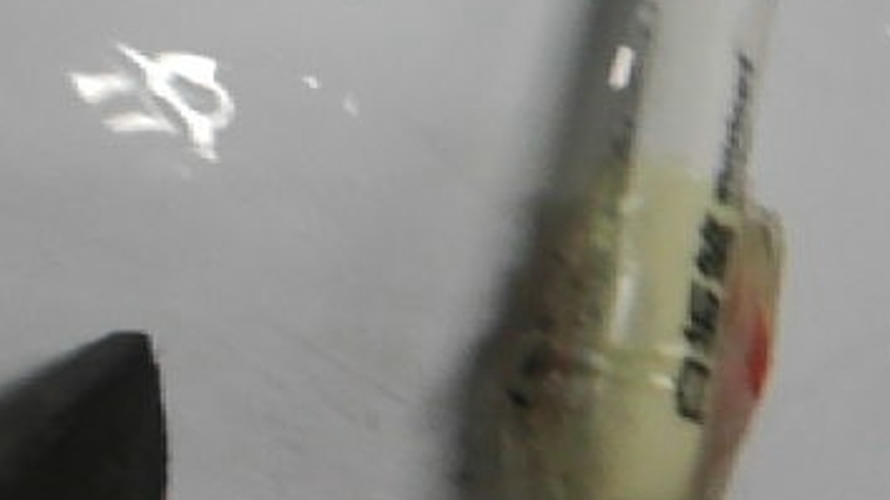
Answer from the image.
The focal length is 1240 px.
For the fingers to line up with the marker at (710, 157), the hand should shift 1.4 centimetres to the right.
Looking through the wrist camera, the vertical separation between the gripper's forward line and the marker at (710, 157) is 1.7 centimetres up.
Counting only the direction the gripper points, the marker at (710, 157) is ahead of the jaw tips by 2.5 centimetres.
